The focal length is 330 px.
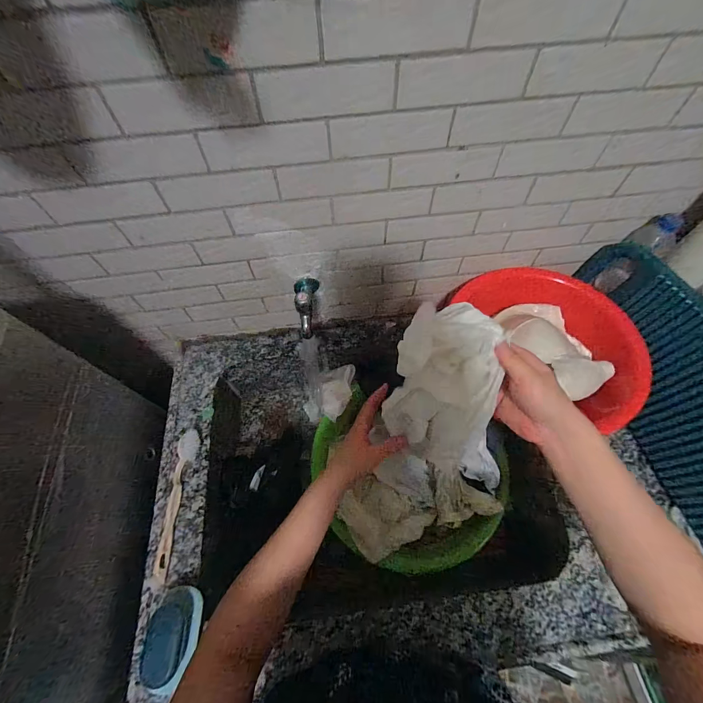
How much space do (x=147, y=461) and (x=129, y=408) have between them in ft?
0.350

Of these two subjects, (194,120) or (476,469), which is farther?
(476,469)

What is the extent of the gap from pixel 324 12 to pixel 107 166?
29.5cm

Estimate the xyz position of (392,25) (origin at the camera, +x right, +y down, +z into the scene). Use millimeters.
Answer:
(39, -313, 319)

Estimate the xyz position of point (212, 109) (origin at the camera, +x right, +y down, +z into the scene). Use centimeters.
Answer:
(-15.1, -26.2, 36.0)

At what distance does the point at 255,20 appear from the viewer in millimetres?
301

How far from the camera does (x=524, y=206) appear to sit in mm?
523

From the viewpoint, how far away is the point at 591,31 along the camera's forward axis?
0.341m

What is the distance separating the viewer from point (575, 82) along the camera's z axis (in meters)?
0.381

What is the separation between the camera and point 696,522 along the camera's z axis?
1.702 ft

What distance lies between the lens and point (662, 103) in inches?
16.41

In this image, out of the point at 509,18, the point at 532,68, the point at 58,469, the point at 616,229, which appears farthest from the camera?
the point at 616,229

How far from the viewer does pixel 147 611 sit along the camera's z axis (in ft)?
1.626

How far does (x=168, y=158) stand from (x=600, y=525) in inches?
23.56

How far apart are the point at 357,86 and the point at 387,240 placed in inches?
8.86

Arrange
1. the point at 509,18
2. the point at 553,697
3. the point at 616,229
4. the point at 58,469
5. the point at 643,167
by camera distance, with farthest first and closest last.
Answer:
the point at 553,697
the point at 616,229
the point at 643,167
the point at 58,469
the point at 509,18

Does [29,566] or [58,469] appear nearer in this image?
[29,566]

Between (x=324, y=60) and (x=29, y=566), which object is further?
(x=29, y=566)

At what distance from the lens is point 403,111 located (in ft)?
1.256

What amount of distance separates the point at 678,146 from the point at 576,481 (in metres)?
0.506

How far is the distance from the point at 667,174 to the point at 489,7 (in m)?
0.407

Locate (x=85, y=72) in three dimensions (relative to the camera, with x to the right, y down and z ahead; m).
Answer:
(-0.258, -0.270, 0.322)

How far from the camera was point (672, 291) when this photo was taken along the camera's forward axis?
52.0 cm
